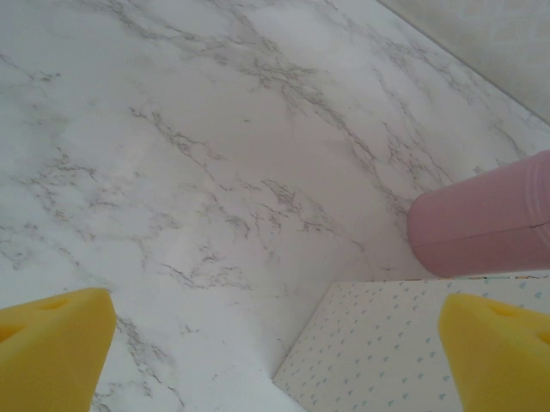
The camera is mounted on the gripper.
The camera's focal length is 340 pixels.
The lateral move that lines the hand up with the pink cup is 18.9 cm right.
Along the tool axis, the pink cup sits beyond the tool tip by 18.8 cm.
